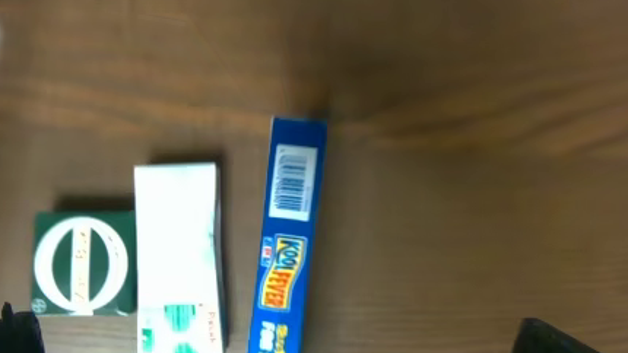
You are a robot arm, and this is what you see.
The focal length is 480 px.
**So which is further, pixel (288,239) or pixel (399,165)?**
Pixel (399,165) is further.

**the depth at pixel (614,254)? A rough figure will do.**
It's 13 inches away.

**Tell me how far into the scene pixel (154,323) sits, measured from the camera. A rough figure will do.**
Close to 11 inches.

